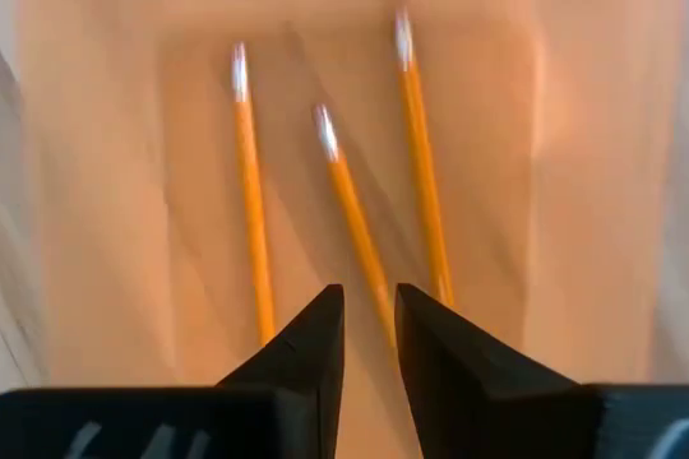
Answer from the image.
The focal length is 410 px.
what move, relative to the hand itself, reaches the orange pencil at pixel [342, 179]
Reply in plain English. Expressed in the hand's own frame, the displacement to the orange pencil at pixel [342, 179] is 6 mm to the left, 12 mm up and 86 mm forward.
